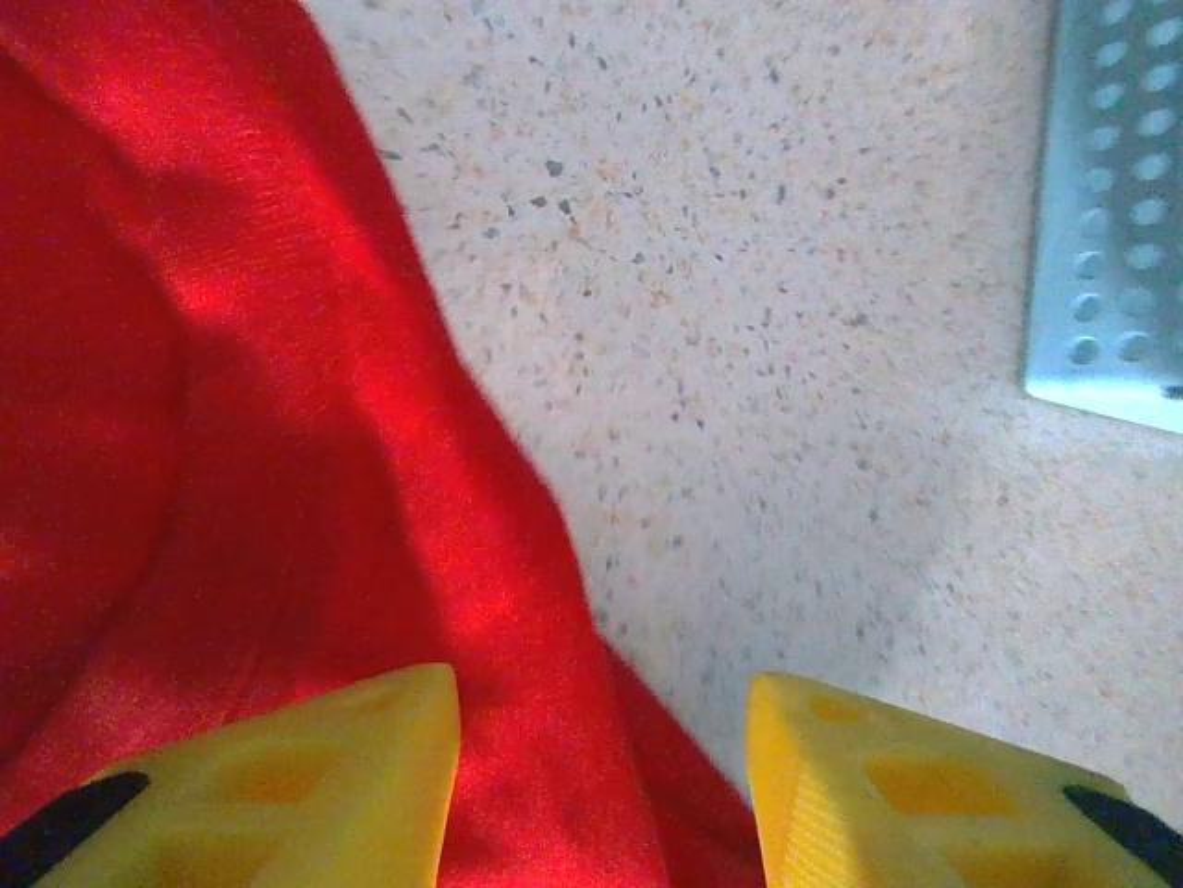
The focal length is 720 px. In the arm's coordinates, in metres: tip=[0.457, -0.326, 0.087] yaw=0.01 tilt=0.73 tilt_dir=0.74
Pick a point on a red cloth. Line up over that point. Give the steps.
Red cloth: at (268, 504)
Spot straight below the gripper: (486, 641)
Gap right in the image ≈ -0.033 m
Gap up in the image ≈ 0.023 m
Image right, in the arm's axes = (cos(yaw), sin(yaw)) = (cos(0.01), sin(0.01)) = (1.000, 0.010)
Image up, in the arm's axes = (-sin(yaw), cos(yaw)) = (-0.010, 1.000)
Move = gap right · image right + gap up · image up = -0.033 · (1.000, 0.010) + 0.023 · (-0.010, 1.000) = (-0.033, 0.023) m
Target = tip + move = (0.457, -0.326) + (-0.033, 0.023) = (0.424, -0.303) m
Length of the move = √((-0.033)² + 0.023²) = 0.040 m
Lined up before moving (within 0.02 m)? 0.040 ≥ 0.02, so no
